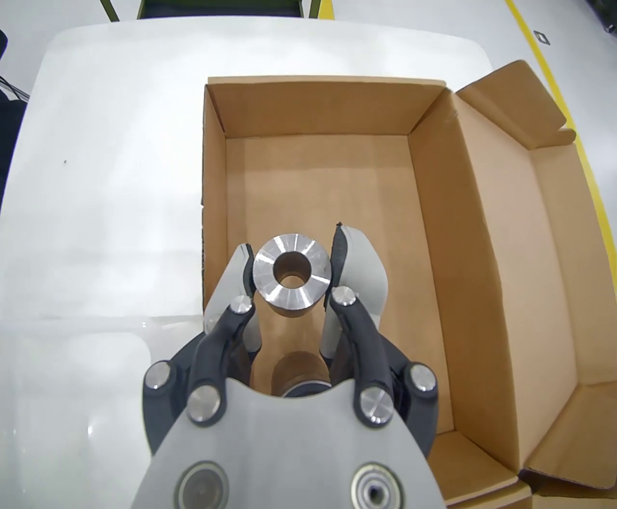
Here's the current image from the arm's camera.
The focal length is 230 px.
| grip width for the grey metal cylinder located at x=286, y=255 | 3.6 centimeters |
